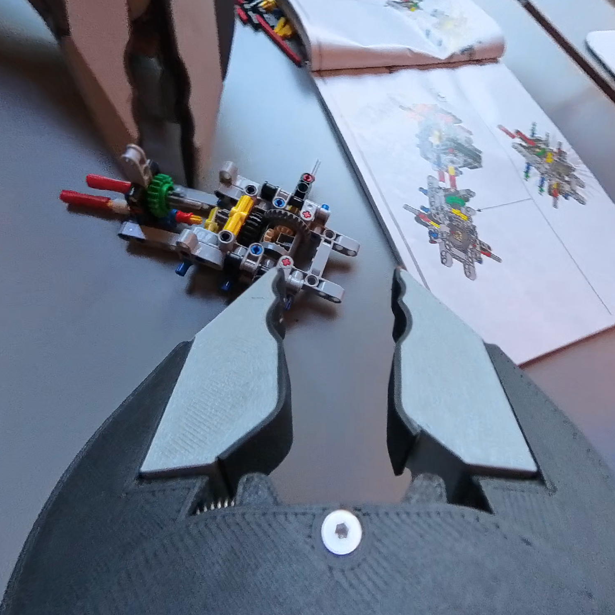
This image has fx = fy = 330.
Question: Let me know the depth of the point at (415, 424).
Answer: 68 millimetres

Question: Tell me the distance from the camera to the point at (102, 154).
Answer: 218 millimetres

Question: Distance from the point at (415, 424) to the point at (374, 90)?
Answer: 280 millimetres

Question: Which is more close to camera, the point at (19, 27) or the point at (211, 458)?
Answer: The point at (211, 458)

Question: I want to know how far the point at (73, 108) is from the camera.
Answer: 229 millimetres

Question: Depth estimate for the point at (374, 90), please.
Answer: 262 millimetres

